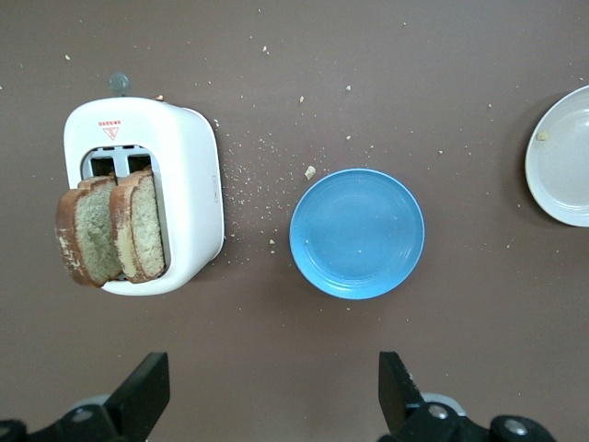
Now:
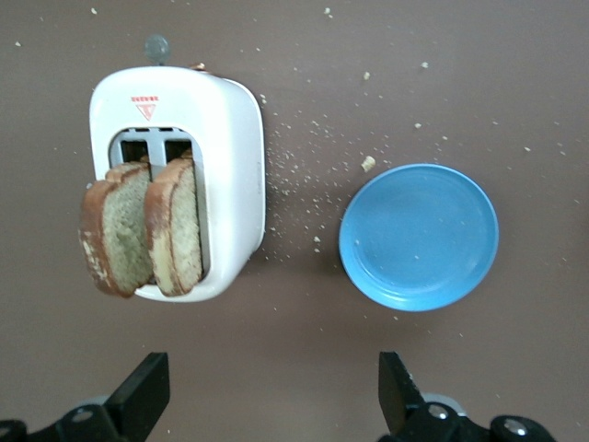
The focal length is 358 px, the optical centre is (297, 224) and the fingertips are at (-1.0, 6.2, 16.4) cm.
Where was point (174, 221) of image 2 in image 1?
[135, 217]
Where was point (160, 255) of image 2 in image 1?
[123, 243]
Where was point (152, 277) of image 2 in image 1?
[121, 273]
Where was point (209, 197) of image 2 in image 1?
[166, 200]
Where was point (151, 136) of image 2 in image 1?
[116, 153]
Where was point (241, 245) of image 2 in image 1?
[199, 242]
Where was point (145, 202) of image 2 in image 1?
[110, 202]
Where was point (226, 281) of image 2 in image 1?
[187, 273]
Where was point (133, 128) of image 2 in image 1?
[101, 147]
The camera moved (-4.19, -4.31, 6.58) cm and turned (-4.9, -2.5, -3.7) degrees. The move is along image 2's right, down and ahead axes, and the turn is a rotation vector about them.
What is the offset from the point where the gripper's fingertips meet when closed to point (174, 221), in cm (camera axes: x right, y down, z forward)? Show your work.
Same point in image 1: (135, 217)
Lens distortion: small
Without the rotation = (135, 217) rotated by (4.9, 2.5, 3.7) degrees = (154, 177)
Shift in y = 177 - 221 = -44 px
Pixels from centre = 177 - 224 = -47 px
Depth = (focal length · move down - pixels from centre · move ahead) / shift = (358 · (-4.31) - (-47) · 6.58) / (-44) = (-1542.98 - (-309.26)) / (-44) = -1233.72 / (-44) = 28.0 cm
Right of the camera = (x - centre x) · depth / focal length = (174 - 297) · 28.0 / 358 = -9.6 cm
Down from the camera = (y - centre y) · depth / focal length = (221 - 224) · 28.0 / 358 = -0.2 cm
From the fingertips = (right, down, depth) - fingertips = (-9.6, -0.2, 28.0) - (-1.0, 6.2, 16.4) = (-8.6, -6.4, 11.6) cm
Would the fingertips close on that exact spot? no
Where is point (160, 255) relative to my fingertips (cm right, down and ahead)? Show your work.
Same point in image 1: (123, 243)
Lens distortion: small
Without the rotation = (123, 243) rotated by (4.9, 2.5, 3.7) degrees = (142, 202)
Shift in y = 202 - 255 = -53 px
Pixels from centre = 202 - 224 = -22 px
Depth = (focal length · move down - pixels from centre · move ahead) / shift = (358 · (-4.31) - (-22) · 6.58) / (-53) = (-1542.98 - (-144.76)) / (-53) = -1398.22 / (-53) = 26.4 cm
Right of the camera = (x - centre x) · depth / focal length = (160 - 297) · 26.4 / 358 = -10.1 cm
Down from the camera = (y - centre y) · depth / focal length = (255 - 224) · 26.4 / 358 = 2.3 cm
From the fingertips = (right, down, depth) - fingertips = (-10.1, 2.3, 26.4) - (-1.0, 6.2, 16.4) = (-9.1, -3.9, 10.0) cm
Would the fingertips close on that exact spot? no
